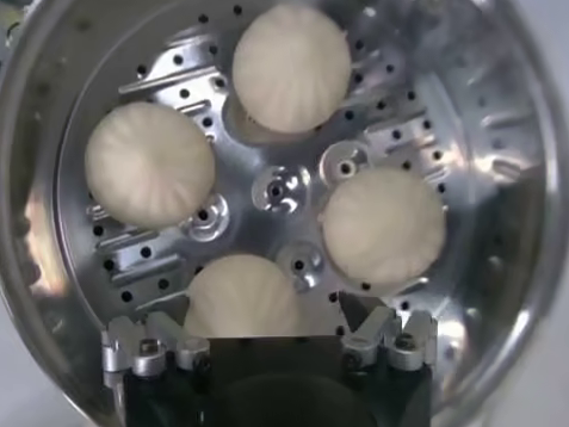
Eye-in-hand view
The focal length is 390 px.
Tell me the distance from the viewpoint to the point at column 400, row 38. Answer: 268 mm
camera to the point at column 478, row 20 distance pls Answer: 225 mm
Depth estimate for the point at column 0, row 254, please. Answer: 168 mm
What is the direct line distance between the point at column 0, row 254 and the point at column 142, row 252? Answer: 89 mm
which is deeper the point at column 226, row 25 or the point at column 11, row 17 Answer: the point at column 11, row 17
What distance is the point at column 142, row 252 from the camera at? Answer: 248 mm
